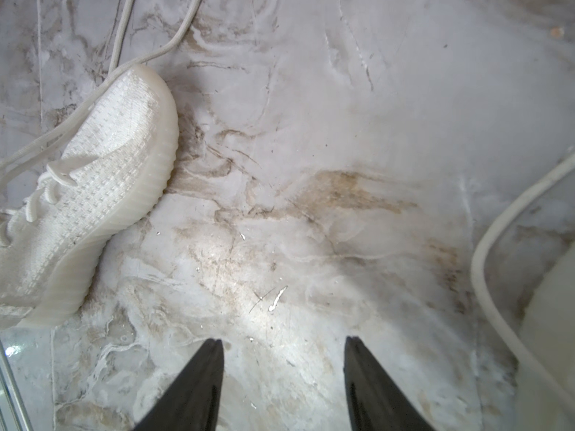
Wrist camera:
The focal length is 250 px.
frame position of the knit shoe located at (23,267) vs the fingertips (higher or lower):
higher
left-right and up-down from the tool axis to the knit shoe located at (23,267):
18.7 cm left and 2.5 cm down
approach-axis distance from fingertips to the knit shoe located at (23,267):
7.6 cm
